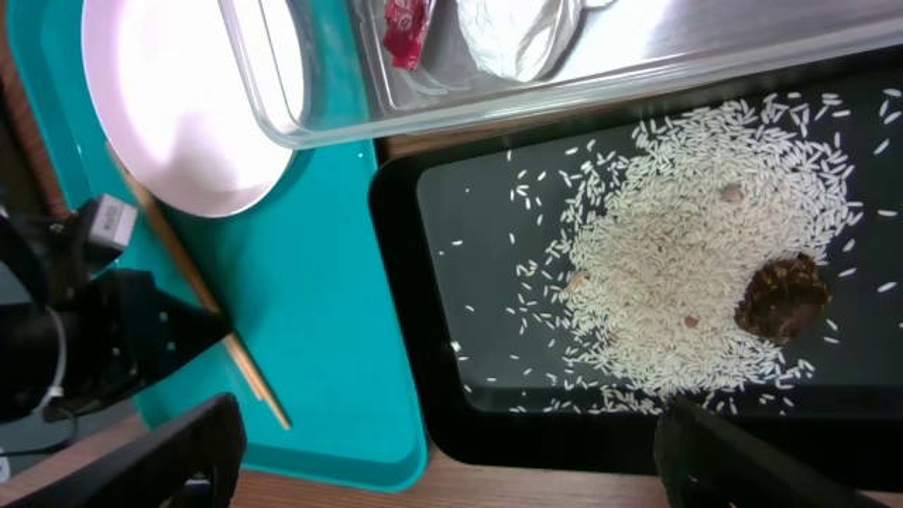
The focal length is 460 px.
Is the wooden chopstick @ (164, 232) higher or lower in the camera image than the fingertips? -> Higher
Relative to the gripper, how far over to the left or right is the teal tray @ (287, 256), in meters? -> Left 0.118 meters
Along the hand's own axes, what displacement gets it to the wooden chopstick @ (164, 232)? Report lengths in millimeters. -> Left 226 millimeters, down 64 millimeters and forward 261 millimeters
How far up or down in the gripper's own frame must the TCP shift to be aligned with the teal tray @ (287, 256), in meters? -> Down 0.070 meters
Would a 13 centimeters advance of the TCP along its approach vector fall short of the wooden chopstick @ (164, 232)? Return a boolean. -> True
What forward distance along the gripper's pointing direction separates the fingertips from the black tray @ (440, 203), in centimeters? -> 19.2 centimeters
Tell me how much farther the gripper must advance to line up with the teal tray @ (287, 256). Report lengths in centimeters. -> 22.9 centimeters
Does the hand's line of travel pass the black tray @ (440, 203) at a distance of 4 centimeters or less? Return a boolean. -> True
